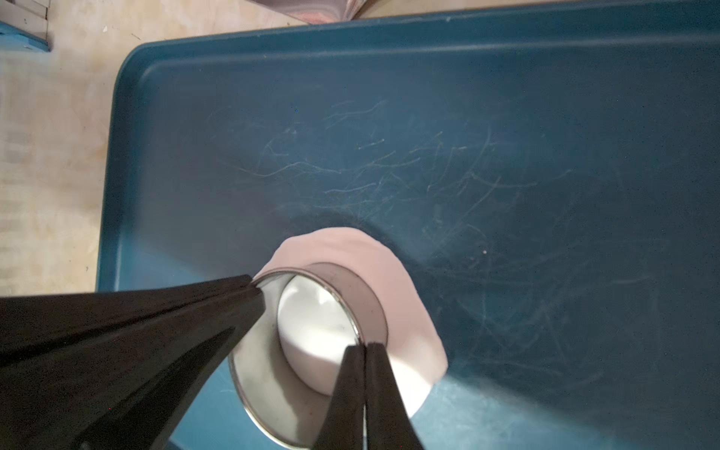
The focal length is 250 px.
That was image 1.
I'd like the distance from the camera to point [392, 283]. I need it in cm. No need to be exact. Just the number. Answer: 12
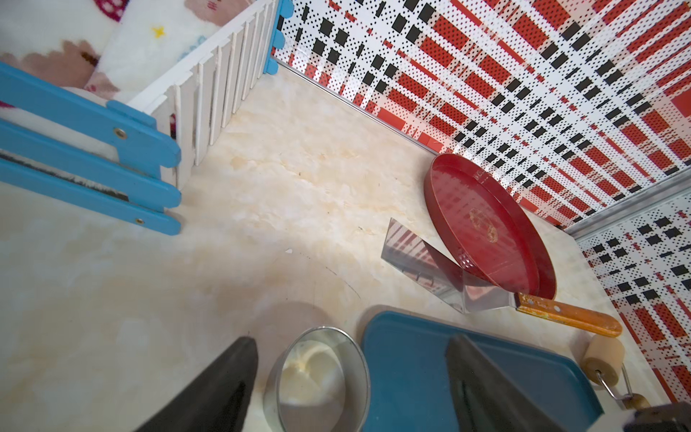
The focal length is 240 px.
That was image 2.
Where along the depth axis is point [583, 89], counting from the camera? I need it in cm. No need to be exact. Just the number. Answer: 48
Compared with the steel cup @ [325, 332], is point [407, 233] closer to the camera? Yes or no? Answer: no
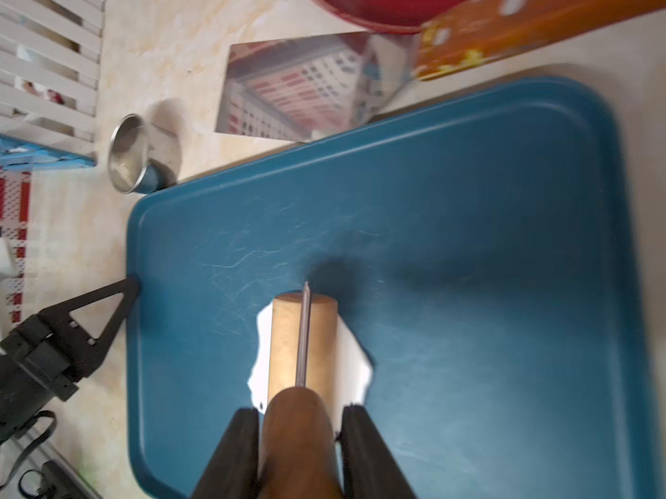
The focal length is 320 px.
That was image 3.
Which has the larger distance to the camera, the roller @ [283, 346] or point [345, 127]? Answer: point [345, 127]
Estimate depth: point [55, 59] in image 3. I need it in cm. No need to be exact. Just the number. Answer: 34
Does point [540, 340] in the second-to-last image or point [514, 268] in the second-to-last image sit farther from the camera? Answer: point [514, 268] in the second-to-last image
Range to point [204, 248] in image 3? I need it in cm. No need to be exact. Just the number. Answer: 25
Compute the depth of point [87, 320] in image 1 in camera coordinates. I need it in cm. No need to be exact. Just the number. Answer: 8
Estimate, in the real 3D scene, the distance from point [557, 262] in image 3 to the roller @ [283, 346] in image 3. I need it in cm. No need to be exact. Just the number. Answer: 13
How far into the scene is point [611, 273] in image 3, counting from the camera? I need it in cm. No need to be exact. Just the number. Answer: 14
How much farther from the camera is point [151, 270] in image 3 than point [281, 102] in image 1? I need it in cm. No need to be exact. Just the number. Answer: 13
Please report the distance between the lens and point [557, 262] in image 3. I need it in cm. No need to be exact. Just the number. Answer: 15
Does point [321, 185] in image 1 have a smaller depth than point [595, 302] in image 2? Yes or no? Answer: yes
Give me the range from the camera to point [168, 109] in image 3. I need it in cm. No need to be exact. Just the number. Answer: 28
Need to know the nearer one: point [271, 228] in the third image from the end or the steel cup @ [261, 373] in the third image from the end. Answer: steel cup @ [261, 373] in the third image from the end
